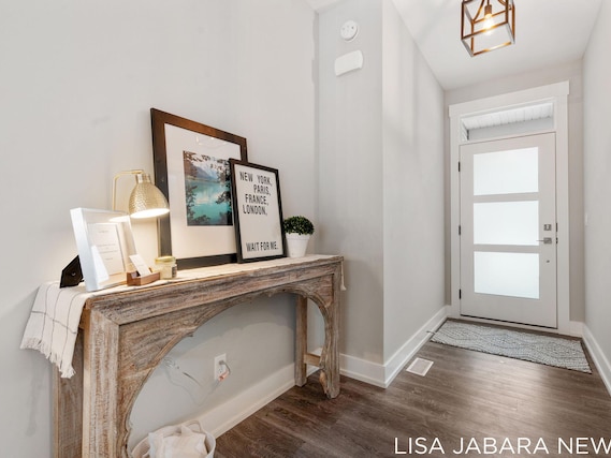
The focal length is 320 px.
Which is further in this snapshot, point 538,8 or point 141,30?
point 538,8

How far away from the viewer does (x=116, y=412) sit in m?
0.95

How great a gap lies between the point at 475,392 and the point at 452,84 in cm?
316

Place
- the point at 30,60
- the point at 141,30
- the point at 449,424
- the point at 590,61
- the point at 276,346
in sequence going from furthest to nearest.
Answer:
1. the point at 590,61
2. the point at 276,346
3. the point at 449,424
4. the point at 141,30
5. the point at 30,60

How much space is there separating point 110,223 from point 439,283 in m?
3.31

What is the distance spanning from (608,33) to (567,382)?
2.40 metres

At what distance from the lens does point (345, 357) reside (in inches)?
90.3

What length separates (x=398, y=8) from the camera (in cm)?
236

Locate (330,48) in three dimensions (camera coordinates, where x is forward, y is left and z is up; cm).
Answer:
(236, -19, 135)

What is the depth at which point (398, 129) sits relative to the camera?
238 cm

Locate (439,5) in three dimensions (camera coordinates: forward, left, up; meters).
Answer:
(2.32, -1.01, 1.67)

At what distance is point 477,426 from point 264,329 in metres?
1.29

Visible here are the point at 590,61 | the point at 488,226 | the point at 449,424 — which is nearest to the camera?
the point at 449,424

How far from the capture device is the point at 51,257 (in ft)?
3.68

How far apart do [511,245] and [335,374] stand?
8.40 feet

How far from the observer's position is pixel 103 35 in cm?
125

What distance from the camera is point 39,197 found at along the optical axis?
1093mm

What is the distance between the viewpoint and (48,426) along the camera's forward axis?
111 cm

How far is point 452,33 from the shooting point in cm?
263

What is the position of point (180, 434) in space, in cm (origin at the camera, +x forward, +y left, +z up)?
(138, 53, -89)

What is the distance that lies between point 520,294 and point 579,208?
103 centimetres

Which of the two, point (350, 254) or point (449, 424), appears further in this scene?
point (350, 254)

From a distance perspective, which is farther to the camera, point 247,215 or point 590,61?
point 590,61
